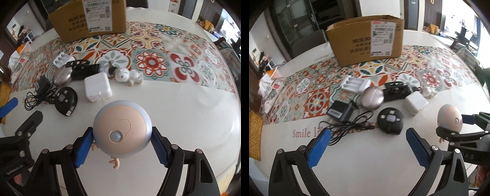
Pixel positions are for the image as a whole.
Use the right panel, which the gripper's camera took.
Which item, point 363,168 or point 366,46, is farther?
point 366,46

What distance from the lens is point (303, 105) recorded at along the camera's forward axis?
0.253 metres

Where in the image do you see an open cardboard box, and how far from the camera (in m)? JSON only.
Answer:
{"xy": [366, 41], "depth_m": 0.240}

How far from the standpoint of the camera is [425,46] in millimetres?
367

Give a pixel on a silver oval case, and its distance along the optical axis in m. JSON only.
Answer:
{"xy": [373, 98], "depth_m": 0.200}

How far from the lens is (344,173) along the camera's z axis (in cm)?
14.9

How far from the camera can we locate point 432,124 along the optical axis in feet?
0.588

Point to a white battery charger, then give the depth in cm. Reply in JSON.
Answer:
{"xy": [354, 84], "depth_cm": 25.4}

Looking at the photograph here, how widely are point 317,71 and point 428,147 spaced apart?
423mm

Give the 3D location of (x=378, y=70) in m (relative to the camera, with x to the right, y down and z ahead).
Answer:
(0.031, -0.103, 0.286)

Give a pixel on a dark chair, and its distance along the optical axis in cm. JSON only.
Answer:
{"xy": [309, 41], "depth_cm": 52.6}

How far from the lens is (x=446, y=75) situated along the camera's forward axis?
251 millimetres

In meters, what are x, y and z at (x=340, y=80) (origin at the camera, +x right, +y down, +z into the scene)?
(-0.089, -0.073, 0.283)

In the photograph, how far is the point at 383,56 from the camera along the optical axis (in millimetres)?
303

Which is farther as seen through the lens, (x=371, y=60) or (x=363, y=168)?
(x=371, y=60)

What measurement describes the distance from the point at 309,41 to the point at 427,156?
0.905 meters

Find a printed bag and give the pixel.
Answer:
[270, 93]

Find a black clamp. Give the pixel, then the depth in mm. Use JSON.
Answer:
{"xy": [397, 90], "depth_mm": 204}

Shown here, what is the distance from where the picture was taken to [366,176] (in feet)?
0.473

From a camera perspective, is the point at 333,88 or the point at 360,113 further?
the point at 333,88

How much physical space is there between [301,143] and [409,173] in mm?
279

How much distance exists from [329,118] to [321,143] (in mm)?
143

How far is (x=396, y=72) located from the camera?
273mm
